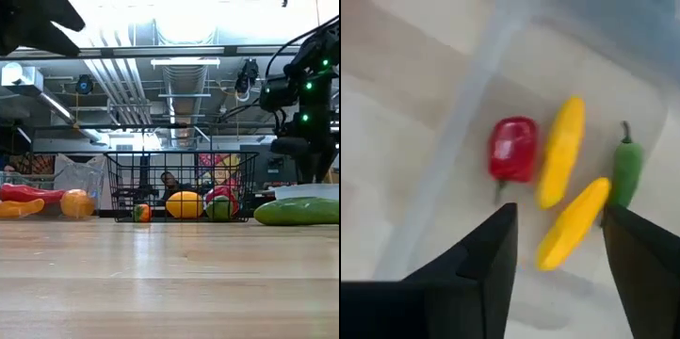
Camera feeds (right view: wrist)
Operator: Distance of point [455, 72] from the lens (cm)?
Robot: about 17.0 centimetres
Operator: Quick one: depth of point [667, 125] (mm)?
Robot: about 188 millimetres
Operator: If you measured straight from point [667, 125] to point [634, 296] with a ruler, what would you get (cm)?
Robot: about 13.9 centimetres
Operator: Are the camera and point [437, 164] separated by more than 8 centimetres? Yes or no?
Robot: yes
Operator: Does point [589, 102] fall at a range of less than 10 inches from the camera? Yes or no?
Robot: yes
